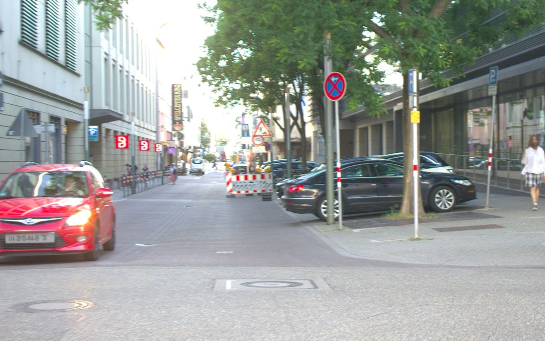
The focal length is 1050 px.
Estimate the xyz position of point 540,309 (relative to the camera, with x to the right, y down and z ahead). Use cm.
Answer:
(249, 128, 977)

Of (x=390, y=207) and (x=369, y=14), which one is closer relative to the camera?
(x=369, y=14)

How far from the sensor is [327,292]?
36.9 feet

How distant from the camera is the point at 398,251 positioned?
16.5m

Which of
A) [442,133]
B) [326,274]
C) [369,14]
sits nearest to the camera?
[326,274]

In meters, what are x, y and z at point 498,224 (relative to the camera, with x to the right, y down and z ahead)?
(4.36, 1.03, 20.28)

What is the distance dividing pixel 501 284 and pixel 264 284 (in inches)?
107

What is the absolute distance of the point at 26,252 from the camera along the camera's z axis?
589 inches

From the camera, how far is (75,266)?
1468 centimetres

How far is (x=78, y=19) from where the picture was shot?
47.8 meters

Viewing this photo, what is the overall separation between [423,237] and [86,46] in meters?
34.8

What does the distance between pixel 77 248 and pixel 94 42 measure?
38.1 metres

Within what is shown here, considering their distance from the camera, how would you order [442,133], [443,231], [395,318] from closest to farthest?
1. [395,318]
2. [443,231]
3. [442,133]

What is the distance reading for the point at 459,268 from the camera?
14056 millimetres

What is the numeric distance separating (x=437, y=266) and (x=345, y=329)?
5923mm

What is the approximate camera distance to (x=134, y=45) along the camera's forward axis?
72.5m

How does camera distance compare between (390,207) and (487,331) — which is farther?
(390,207)

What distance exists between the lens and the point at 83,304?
1044cm

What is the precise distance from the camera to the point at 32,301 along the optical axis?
10615 millimetres

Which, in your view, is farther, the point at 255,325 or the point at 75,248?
the point at 75,248

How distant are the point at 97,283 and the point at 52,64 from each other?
29551mm

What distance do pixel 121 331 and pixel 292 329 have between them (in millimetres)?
1420

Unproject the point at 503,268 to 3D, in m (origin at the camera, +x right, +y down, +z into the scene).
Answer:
(3.11, 1.30, 14.18)
